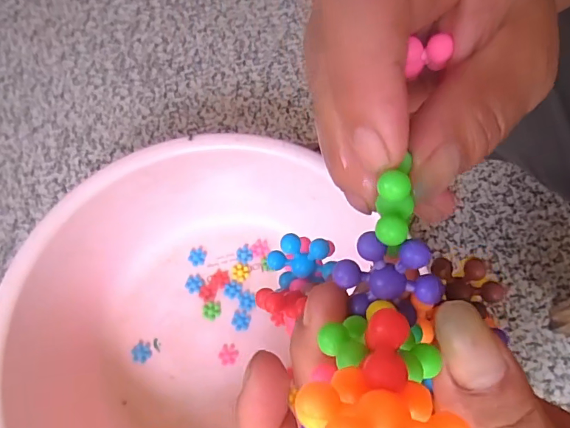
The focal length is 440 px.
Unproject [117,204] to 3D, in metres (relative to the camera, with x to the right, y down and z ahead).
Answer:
(-0.221, -0.012, 0.592)

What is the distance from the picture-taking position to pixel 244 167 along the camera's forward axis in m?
0.63

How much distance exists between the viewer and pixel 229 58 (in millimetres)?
820

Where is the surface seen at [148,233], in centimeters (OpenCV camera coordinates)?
(-19.7, 2.8, 64.4)

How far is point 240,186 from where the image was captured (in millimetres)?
653

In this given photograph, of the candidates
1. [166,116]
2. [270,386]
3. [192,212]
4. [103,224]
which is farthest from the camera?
[166,116]

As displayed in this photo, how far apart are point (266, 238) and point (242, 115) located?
0.746 feet

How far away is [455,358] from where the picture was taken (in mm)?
98

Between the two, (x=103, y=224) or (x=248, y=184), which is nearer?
(x=103, y=224)

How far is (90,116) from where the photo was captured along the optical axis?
777 mm

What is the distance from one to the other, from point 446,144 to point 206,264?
608 millimetres

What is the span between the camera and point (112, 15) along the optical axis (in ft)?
2.82

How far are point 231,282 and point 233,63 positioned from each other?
406 millimetres

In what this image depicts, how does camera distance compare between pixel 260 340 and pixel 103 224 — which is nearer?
pixel 103 224

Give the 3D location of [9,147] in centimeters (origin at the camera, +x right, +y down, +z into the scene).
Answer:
(-46.5, -11.1, 76.0)

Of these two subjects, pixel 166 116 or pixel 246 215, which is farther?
pixel 166 116

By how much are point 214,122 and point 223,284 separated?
0.29 m

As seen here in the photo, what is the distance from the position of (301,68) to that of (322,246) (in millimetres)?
715

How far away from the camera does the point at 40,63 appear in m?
0.81

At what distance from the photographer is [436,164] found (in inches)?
4.16

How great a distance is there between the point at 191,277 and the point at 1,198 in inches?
13.52

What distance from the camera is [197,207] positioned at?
654 millimetres

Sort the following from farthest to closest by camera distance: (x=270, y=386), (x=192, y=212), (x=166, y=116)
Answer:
(x=166, y=116), (x=192, y=212), (x=270, y=386)
